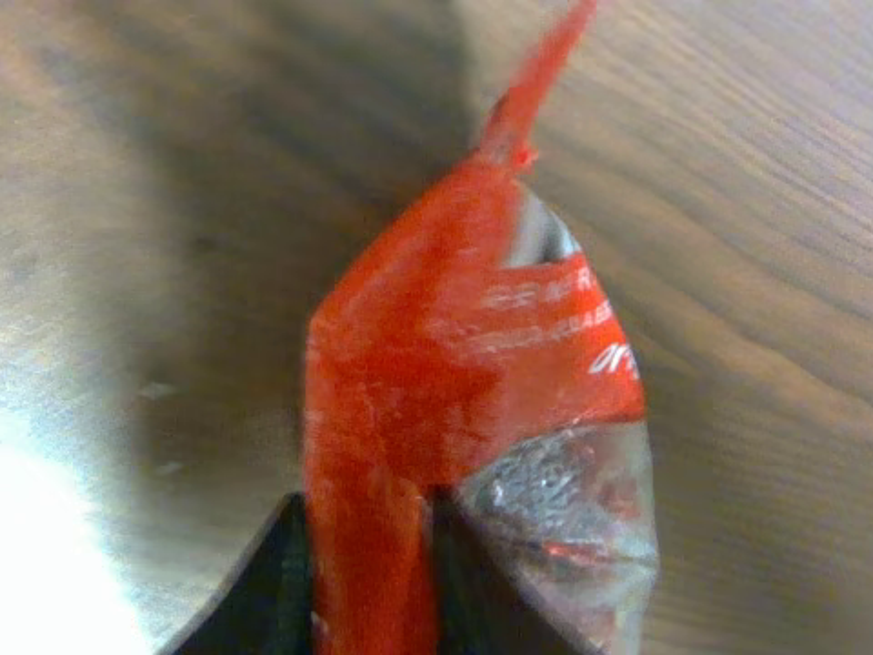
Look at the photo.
[request] Distance the end effector must still advance to draw level with the red pack? (in millimeters) Number only.
[reply] 44
[request] Lateral offset, tool tip to the red pack? (in millimeters) Number only. Count right as positive.
[reply] +26
[request] how far is the red pack off the gripper line vertically in the hand cam
(in millimeters) Number only. Positive means up.
[reply] +2
